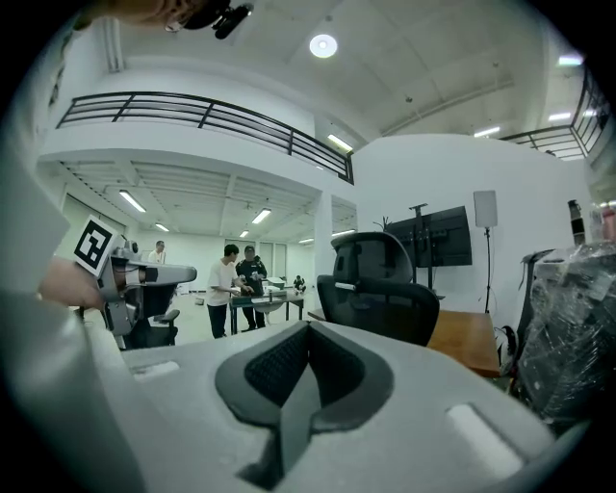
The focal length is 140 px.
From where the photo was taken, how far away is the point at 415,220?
5.516ft

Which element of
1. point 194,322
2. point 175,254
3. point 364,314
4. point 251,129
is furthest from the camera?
point 175,254

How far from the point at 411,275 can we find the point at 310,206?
3301 mm

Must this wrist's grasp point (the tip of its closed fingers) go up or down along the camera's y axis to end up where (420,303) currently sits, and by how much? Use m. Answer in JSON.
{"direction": "down", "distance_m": 0.089}

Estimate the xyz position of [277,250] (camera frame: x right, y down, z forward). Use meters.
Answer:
(-1.543, 0.214, 6.791)

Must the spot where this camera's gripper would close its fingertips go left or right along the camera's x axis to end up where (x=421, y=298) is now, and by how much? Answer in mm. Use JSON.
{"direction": "right", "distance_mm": 277}

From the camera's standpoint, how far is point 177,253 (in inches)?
182.83

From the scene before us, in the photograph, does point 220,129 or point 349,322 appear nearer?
point 349,322

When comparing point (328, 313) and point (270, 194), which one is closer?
point (328, 313)

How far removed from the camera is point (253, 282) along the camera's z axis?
101.82 inches

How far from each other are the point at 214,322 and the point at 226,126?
2.955 m

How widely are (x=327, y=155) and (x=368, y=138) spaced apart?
2.444 m

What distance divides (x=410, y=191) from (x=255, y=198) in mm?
3108

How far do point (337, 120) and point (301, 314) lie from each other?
4794mm

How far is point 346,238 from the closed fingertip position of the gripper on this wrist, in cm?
39.7

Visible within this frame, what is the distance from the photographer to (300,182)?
217.3 centimetres

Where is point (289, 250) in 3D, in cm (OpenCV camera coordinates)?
(-99.5, 21.5, 684.7)

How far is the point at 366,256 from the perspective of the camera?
0.446 meters

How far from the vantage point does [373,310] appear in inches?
16.11

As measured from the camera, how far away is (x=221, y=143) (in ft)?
4.977

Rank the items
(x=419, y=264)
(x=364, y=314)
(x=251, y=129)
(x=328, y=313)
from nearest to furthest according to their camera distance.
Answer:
(x=364, y=314)
(x=328, y=313)
(x=419, y=264)
(x=251, y=129)

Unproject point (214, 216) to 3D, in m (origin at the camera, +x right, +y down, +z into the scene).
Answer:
(-2.820, -0.888, 3.771)

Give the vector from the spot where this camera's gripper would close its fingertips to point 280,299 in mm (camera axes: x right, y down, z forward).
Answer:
(-426, 733, 1925)

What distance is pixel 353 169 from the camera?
119.26 inches

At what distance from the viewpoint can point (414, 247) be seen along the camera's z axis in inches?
64.68

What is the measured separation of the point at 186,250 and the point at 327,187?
5.965 metres
